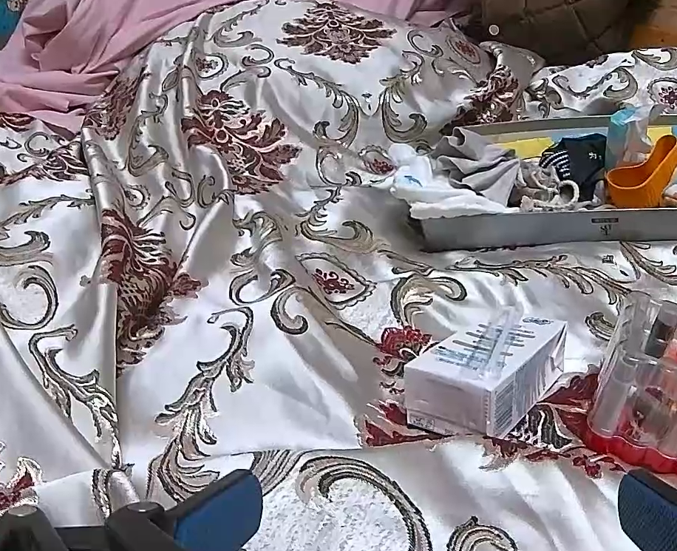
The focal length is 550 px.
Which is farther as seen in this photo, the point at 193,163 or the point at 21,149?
the point at 21,149

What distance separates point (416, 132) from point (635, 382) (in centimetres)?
50.8

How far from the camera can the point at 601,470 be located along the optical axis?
0.682ft

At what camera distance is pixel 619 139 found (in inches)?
17.03

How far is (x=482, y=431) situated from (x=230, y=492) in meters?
0.16

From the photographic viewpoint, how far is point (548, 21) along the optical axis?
31.75 inches

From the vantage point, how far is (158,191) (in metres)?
0.51

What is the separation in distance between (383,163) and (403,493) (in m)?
0.51

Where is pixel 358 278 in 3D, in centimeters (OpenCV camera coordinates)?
(1.5, 0.2, 42.1)

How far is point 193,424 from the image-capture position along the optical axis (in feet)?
0.89

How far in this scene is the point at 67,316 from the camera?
0.976 feet

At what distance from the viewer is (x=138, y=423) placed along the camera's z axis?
267mm

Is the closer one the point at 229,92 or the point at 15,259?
the point at 15,259

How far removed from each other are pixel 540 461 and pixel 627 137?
333mm

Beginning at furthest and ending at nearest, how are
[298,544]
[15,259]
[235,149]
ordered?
1. [235,149]
2. [15,259]
3. [298,544]

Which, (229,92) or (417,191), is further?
(229,92)

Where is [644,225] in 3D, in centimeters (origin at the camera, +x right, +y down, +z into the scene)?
(24.3, -4.7, 39.9)

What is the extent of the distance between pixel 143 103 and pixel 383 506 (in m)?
0.59

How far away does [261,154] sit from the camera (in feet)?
1.99

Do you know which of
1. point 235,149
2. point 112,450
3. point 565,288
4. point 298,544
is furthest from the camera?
point 235,149

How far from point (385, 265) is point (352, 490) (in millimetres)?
252

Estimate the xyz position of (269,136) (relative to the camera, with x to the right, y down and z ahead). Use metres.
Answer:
(-0.082, -0.158, 0.618)

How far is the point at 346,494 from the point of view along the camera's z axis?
196 mm
